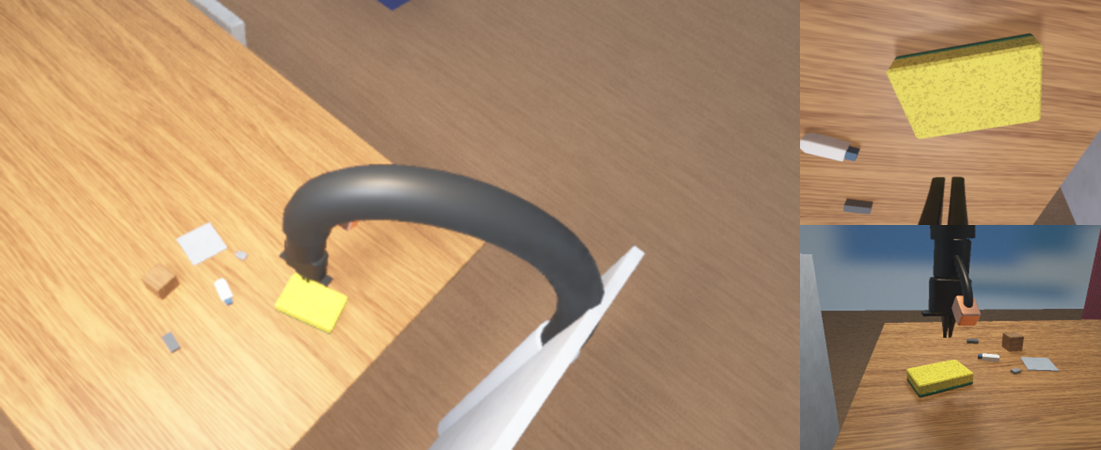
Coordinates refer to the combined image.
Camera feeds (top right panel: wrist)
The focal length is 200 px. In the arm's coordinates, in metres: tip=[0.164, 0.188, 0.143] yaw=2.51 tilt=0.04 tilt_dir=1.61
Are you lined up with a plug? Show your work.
Plug: pixel (829, 147)
Spot straight below the gripper: (952, 100)
Gap right in the image ≈ -0.126 m
Gap up in the image ≈ -0.066 m
Image right, in the arm's axes = (cos(yaw), sin(yaw)) = (cos(2.51), sin(2.51)) = (-0.807, 0.590)
Image up, in the arm's axes = (-sin(yaw), cos(yaw)) = (-0.590, -0.807)
Move = gap right · image right + gap up · image up = -0.126 · (-0.807, 0.590) + (-0.066) · (-0.590, -0.807) = (0.141, -0.021) m
New position = tip + move = (0.164, 0.188) + (0.141, -0.021) = (0.305, 0.167) m
Length of the move = √(0.141² + (-0.021)²) = 0.143 m
Lined up (within 0.02 m)? 0.143 ≥ 0.02, so no
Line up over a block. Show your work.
Block: pixel (857, 206)
Spot straight below the gripper: (952, 100)
Gap right in the image ≈ -0.135 m
Gap up in the image ≈ -0.190 m
Image right, in the arm's axes = (cos(yaw), sin(yaw)) = (cos(2.51), sin(2.51)) = (-0.807, 0.590)
Image up, in the arm's axes = (-sin(yaw), cos(yaw)) = (-0.590, -0.807)
Move = gap right · image right + gap up · image up = -0.135 · (-0.807, 0.590) + (-0.190) · (-0.590, -0.807) = (0.221, 0.074) m
New position = tip + move = (0.164, 0.188) + (0.221, 0.074) = (0.385, 0.262) m
Length of the move = √(0.221² + 0.074²) = 0.233 m
Lined up before the move (within 0.02 m)? 0.233 ≥ 0.02, so no
